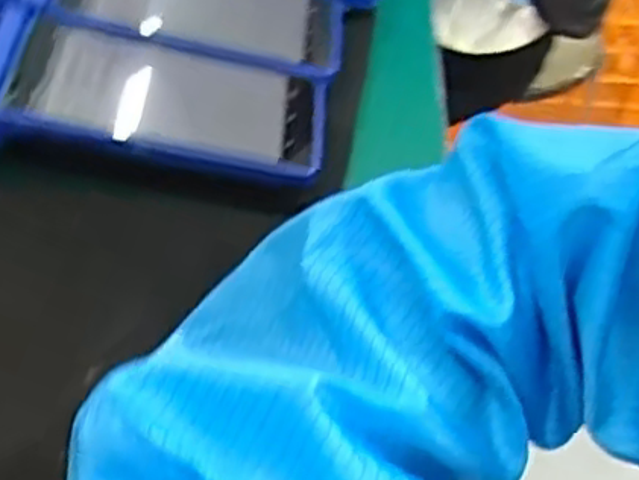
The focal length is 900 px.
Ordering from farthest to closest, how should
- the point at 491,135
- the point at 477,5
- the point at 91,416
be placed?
1. the point at 477,5
2. the point at 491,135
3. the point at 91,416

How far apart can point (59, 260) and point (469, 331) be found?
226 millimetres

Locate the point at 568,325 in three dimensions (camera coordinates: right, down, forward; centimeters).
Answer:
(9.5, 3.3, 34.9)

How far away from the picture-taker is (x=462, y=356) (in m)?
0.34

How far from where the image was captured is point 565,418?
37.8 centimetres

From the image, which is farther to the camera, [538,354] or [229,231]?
[229,231]

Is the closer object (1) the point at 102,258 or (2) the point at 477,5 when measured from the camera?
(1) the point at 102,258

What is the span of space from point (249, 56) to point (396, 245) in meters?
0.19

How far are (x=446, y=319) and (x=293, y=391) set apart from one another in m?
0.07

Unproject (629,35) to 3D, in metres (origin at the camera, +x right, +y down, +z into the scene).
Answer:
(0.486, -0.321, 1.438)

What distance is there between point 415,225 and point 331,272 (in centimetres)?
3.9

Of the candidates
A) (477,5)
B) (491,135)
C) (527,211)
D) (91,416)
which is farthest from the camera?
(477,5)

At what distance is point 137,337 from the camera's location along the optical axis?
1.547 ft

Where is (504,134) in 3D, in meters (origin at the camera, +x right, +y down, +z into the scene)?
(0.076, -0.043, 0.375)

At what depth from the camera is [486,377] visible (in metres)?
0.34

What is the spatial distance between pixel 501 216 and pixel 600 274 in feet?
0.14

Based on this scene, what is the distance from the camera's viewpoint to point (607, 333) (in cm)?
34.2

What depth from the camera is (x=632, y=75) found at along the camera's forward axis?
1493 mm

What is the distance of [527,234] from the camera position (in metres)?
0.34

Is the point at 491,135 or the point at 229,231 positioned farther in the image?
the point at 229,231

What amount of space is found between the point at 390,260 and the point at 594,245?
0.247 ft

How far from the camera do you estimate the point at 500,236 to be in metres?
0.35

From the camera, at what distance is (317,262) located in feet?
1.17
